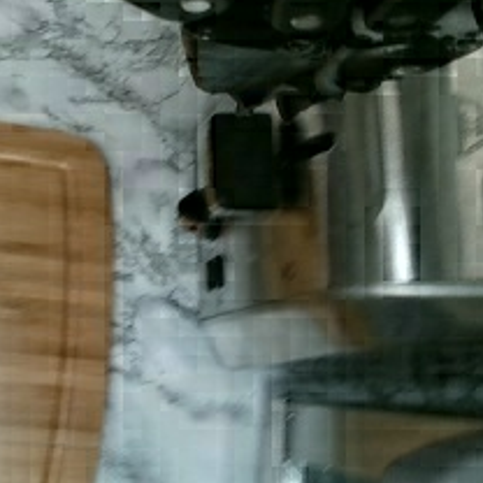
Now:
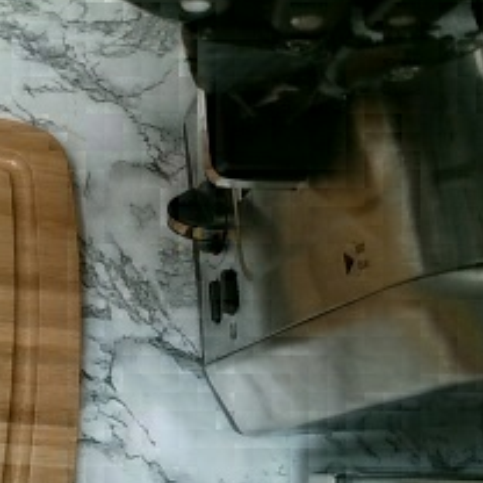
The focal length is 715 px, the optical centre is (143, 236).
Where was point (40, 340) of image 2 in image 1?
[83, 299]
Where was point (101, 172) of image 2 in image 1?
[129, 168]
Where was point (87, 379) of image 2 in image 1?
[115, 326]
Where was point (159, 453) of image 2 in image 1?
[166, 380]
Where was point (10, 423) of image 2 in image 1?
[61, 358]
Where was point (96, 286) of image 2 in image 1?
[123, 257]
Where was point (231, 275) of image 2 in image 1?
[219, 261]
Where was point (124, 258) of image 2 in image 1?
[144, 236]
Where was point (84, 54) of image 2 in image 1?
[118, 70]
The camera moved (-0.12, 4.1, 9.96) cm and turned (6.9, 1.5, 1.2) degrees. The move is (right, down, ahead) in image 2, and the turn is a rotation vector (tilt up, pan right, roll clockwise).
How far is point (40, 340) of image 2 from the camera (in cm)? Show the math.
Match in image 1: (83, 299)
Lens distortion: small
Without the rotation = (83, 299) rotated by (-6.9, -1.5, -1.2) degrees = (65, 389)
Disparity in y = 389 - 340 = 49 px
Pixels from centre = 389 - 236 = 153 px
Depth = (focal length * move down - pixels from centre * move ahead) / disparity = (715 * 4.1 - 153 * 9.96) / 49 = (2931.5 - 1523.88) / 49 = 1407.62 / 49 = 28.7 cm
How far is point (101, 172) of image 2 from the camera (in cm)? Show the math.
Match in image 1: (129, 168)
Lens distortion: small
Without the rotation = (129, 168) rotated by (-6.9, -1.5, -1.2) degrees = (110, 255)
Disparity in y = 255 - 172 = 83 px
Pixels from centre = 255 - 236 = 19 px
Depth = (focal length * move down - pixels from centre * move ahead) / disparity = (715 * 4.1 - 19 * 9.96) / 83 = (2931.5 - 189.24) / 83 = 2742.26 / 83 = 33.0 cm
